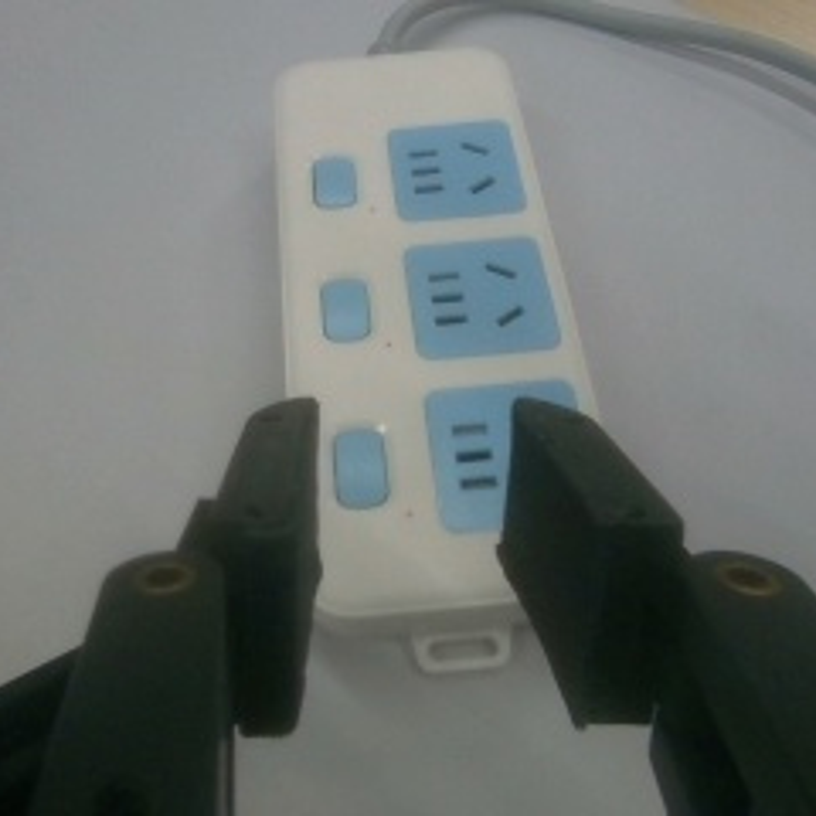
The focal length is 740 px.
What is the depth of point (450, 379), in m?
0.171
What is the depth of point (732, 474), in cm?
19.0
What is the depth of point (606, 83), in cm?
25.6
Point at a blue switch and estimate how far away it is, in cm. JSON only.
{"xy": [362, 484], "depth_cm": 16.1}
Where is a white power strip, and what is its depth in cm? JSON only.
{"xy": [433, 331], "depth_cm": 17.7}
